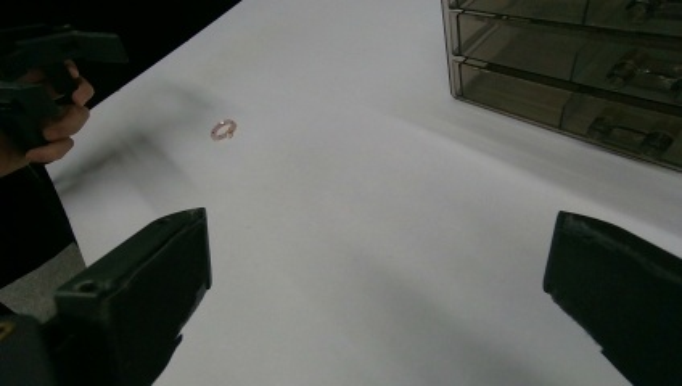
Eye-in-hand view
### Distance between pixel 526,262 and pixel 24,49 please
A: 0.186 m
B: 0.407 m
B: 0.407 m

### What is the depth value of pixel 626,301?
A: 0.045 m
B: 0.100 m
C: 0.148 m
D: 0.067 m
D: 0.067 m

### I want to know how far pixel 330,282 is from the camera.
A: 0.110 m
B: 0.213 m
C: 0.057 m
B: 0.213 m

